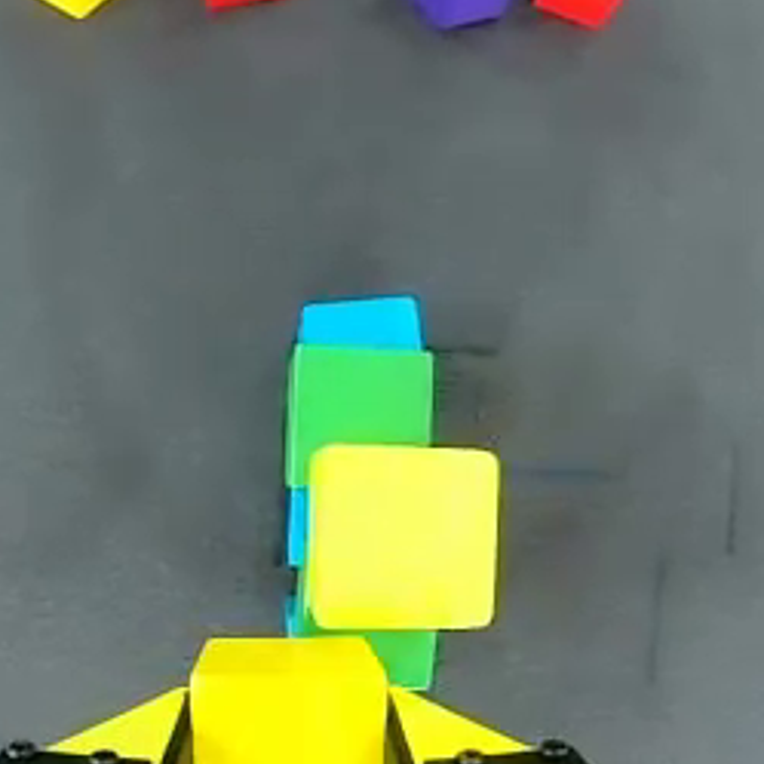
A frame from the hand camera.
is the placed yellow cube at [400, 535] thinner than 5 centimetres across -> yes
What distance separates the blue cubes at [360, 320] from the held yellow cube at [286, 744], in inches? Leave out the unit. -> 4.2
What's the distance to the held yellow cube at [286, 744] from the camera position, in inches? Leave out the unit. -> 3.6
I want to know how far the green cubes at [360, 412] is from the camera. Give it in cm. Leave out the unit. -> 13.1
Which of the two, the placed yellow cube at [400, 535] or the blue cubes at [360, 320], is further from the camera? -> blue cubes
